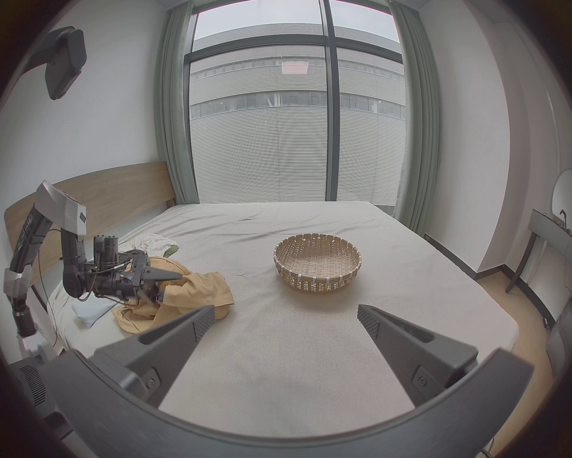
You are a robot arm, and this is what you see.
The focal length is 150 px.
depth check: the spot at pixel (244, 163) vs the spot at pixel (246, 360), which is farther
The spot at pixel (244, 163).
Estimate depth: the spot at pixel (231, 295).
35.5 centimetres.
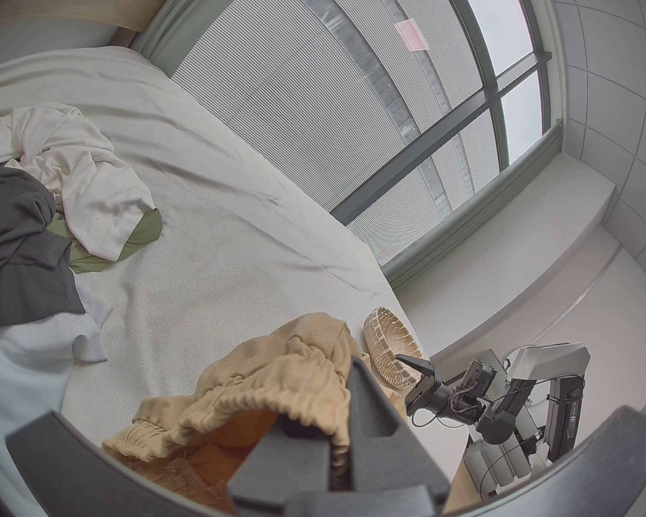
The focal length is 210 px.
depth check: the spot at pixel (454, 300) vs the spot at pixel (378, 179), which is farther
The spot at pixel (454, 300).
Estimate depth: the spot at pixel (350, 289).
74.8 centimetres.
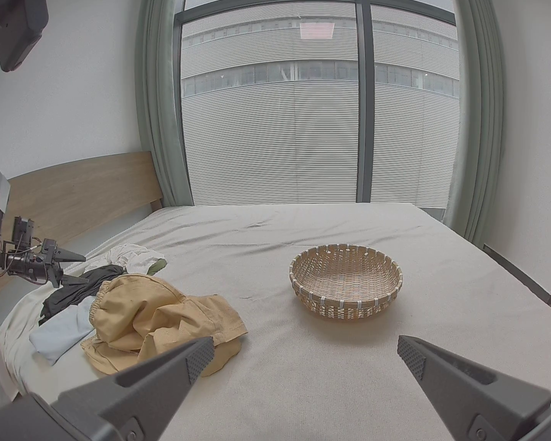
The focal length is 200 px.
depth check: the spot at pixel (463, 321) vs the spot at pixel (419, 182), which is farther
The spot at pixel (419, 182).
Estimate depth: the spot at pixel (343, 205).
127.5 centimetres.
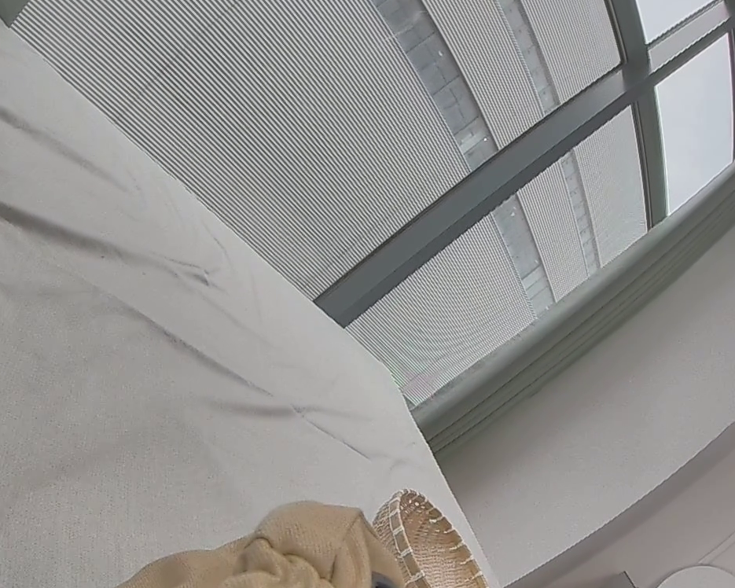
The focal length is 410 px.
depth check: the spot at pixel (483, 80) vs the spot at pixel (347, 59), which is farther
The spot at pixel (483, 80).
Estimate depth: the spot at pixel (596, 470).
165.4 centimetres.
